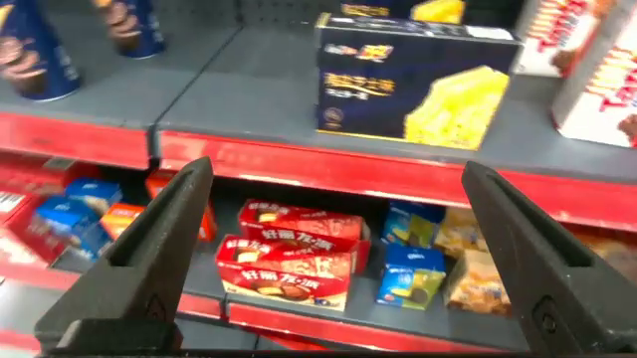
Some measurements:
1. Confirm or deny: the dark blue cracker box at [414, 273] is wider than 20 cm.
No.
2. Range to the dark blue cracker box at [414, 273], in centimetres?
46.9 cm.
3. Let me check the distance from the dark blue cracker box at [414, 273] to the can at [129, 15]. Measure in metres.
0.484 m.
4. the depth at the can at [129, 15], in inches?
14.3 in.
